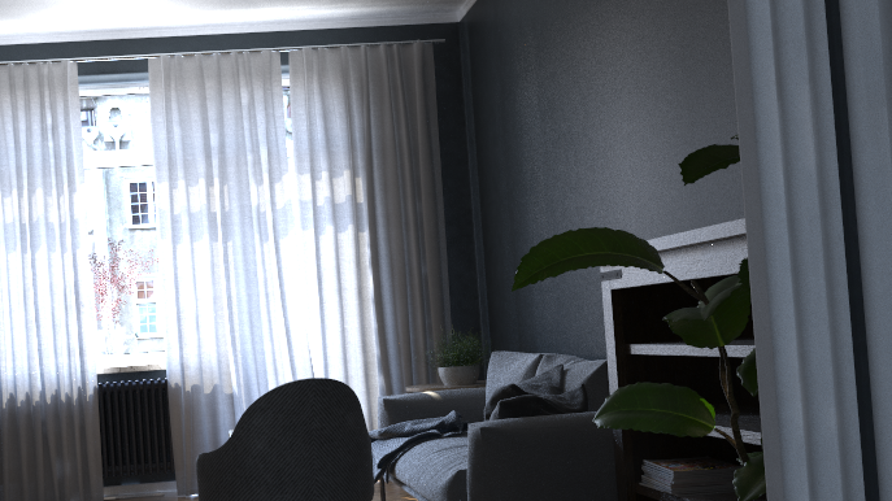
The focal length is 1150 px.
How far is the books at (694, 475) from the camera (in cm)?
374.1
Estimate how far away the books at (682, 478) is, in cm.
373.7
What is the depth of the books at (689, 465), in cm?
373.7
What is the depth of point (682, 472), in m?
3.734
